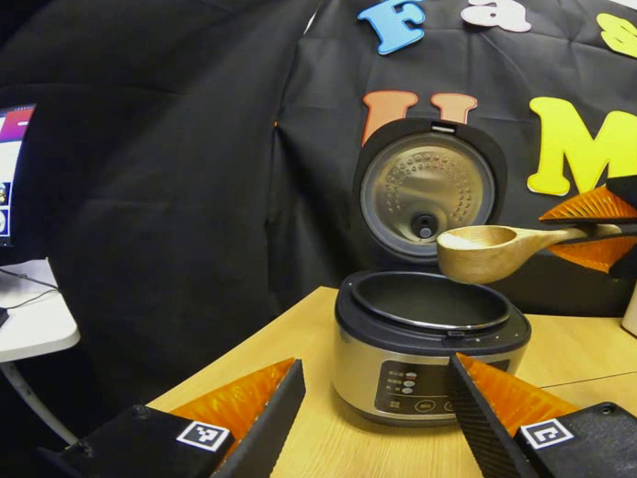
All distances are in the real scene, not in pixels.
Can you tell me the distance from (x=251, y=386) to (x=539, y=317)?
0.711m

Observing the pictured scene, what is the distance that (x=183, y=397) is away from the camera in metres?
0.261

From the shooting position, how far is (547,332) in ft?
1.464

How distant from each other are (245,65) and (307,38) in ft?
0.924

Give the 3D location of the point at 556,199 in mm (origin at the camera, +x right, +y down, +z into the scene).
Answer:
(527, -108, 490)

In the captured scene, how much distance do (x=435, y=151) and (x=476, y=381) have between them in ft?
1.039

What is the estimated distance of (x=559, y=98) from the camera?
1.460ft

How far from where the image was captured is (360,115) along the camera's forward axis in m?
0.725

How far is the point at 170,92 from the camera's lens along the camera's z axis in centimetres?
61.0

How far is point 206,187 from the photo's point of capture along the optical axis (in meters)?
0.729

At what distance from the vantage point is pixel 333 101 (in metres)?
0.754

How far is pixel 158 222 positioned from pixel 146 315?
0.913 ft

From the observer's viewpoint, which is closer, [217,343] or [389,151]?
[389,151]

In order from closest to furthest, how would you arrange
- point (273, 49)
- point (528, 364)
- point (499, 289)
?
point (528, 364) → point (499, 289) → point (273, 49)

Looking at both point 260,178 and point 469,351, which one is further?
point 260,178

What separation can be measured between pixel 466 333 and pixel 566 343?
41.8 centimetres

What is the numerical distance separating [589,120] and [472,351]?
2.287 feet

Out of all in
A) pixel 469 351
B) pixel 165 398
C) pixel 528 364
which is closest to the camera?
pixel 469 351

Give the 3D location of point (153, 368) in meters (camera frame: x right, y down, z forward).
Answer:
(-0.510, 0.413, 0.679)

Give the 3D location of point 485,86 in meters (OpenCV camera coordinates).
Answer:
(0.401, -0.454, 0.560)

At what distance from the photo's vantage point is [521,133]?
0.520 meters

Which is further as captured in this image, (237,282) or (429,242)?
(237,282)

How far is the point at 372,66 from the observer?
0.721 metres
